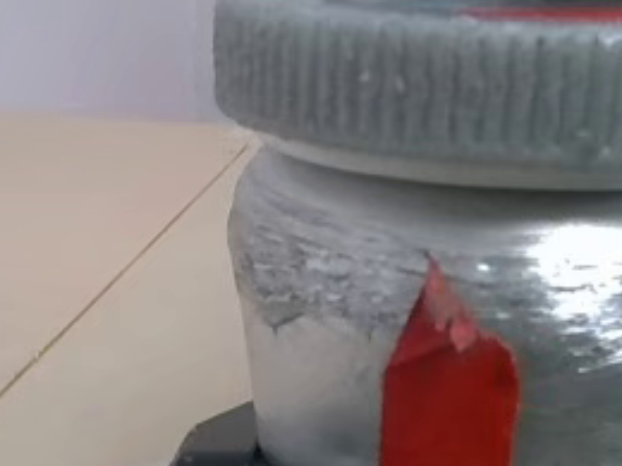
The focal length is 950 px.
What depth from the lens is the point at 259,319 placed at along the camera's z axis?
7.2 cm

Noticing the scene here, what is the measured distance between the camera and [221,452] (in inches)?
3.05

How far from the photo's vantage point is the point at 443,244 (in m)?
0.06

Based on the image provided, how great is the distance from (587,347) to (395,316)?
0.01 metres

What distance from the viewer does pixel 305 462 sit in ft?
0.23

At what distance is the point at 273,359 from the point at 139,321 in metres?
0.35

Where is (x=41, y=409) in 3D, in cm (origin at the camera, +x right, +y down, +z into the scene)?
(-9.8, 6.5, 34.3)

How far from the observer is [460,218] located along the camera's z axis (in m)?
0.06

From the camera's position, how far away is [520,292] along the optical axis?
6.1 centimetres

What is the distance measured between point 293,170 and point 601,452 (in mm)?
29

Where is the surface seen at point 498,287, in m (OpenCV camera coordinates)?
(0.012, 0.004, 0.061)

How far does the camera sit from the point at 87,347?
1.275ft

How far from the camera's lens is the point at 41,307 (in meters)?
0.42

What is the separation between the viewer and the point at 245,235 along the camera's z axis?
2.82 inches

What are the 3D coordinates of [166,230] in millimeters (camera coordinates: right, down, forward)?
(-76, 0, 511)
